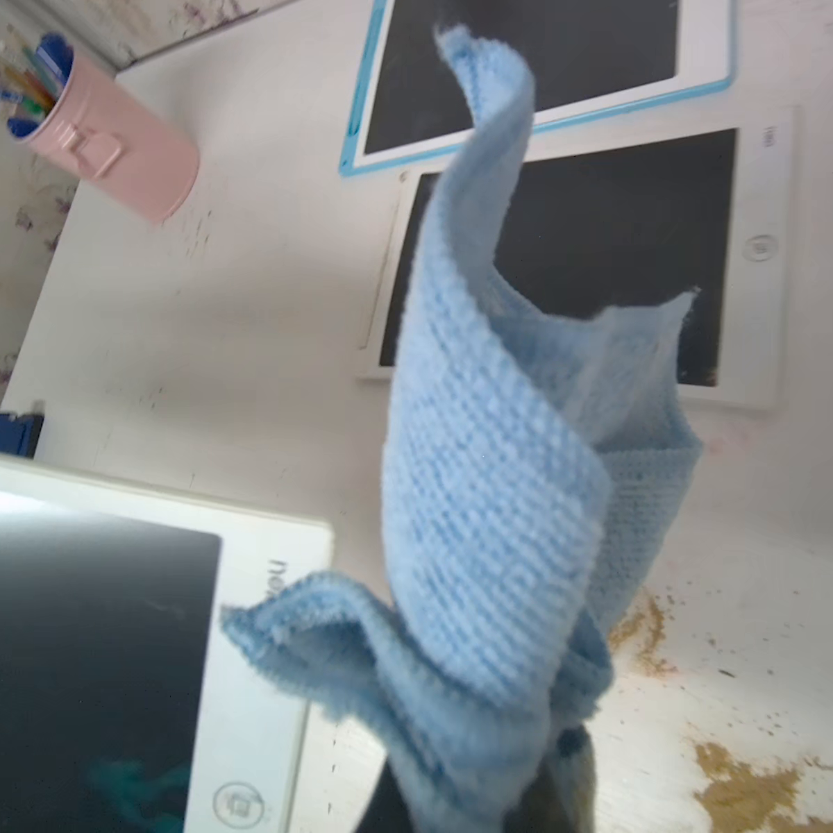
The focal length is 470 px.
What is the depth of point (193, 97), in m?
0.534
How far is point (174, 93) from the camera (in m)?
0.558
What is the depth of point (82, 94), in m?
0.391
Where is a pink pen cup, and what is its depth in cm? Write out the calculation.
Location: (102, 137)
Opposite edges: (92, 183), (144, 107)
Span in the image = √((144 - 92)² + (183 - 107)²) = 92 px
Actual span ≈ 8.1 cm
Distance from the camera = focal length × actual span / span in the image = 470 × 8.1 / 92 = 41.4 cm
